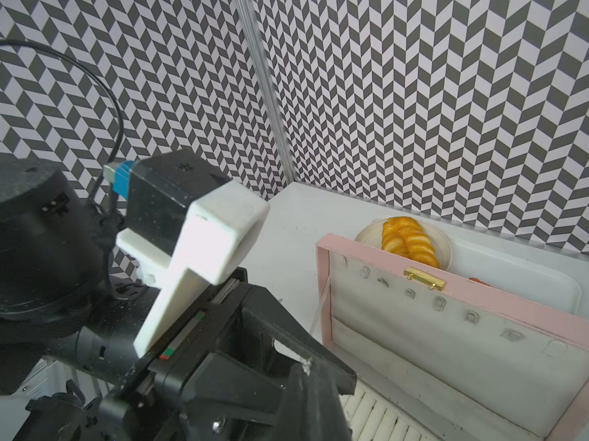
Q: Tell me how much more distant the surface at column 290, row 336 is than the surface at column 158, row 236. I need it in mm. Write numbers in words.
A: Thirty-seven millimetres
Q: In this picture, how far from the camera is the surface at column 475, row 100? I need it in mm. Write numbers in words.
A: Four hundred forty millimetres
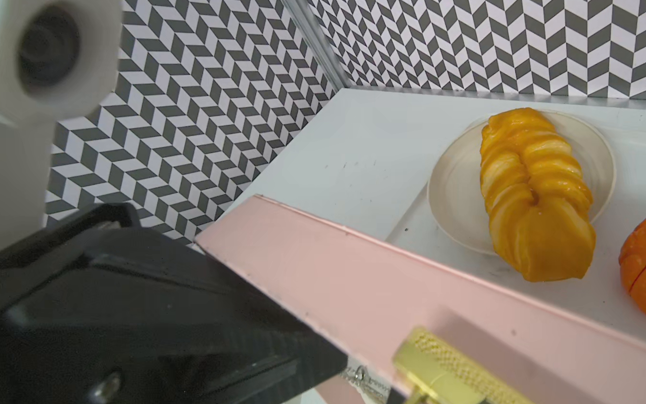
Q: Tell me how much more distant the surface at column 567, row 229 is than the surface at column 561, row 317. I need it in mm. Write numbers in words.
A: One hundred seventy-one millimetres
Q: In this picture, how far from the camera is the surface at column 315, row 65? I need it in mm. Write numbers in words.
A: Seven hundred twenty-seven millimetres
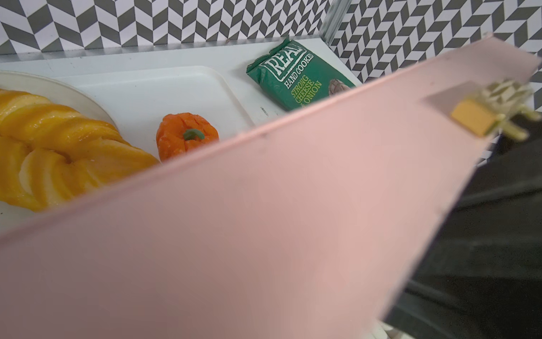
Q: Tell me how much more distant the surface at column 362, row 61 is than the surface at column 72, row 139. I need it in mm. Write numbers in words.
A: Four hundred forty-eight millimetres
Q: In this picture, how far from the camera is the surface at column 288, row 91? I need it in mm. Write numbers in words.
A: Four hundred thirty-two millimetres
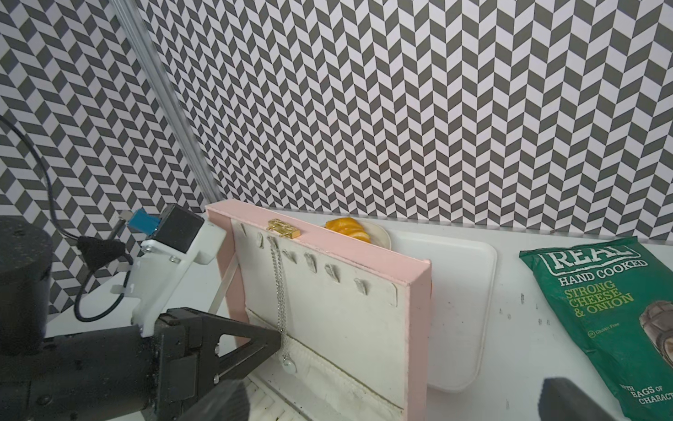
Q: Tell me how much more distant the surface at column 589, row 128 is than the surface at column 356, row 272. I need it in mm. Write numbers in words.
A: Two hundred eight millimetres
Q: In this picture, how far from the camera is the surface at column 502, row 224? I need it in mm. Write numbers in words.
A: Five hundred fifty-five millimetres
